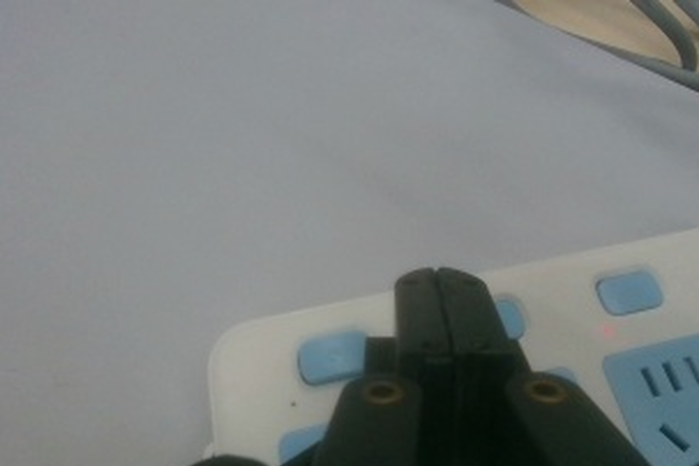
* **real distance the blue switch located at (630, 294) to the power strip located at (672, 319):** 1.3 cm.
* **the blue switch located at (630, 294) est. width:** 1.0 cm.
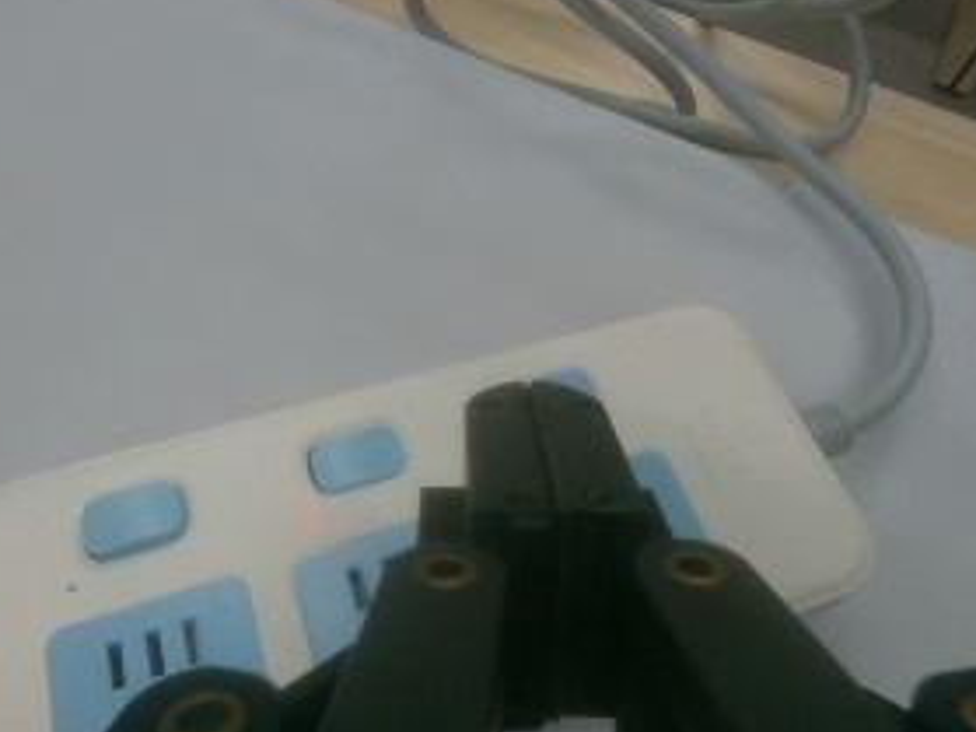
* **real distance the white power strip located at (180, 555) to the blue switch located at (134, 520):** 1.0 cm.
